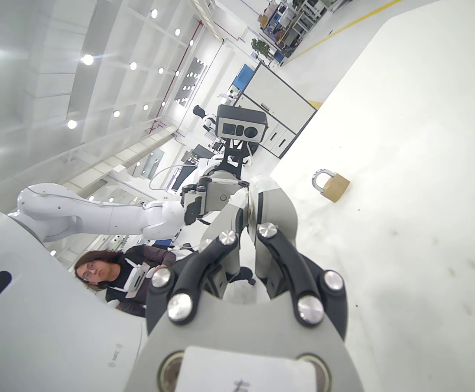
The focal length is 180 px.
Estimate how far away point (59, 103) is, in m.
2.70
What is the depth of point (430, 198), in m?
0.18
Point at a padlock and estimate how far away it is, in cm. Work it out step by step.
Location: (335, 187)
Endpoints: (322, 194), (335, 173)
Size in the image = sqrt((335 - 322)^2 + (194 - 173)^2) = 25 px
Physical size: about 4.2 cm
Distance = focal length * physical size / size in the image = 180 * 4.2 / 25 = 30.2 cm
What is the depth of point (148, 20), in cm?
330.6
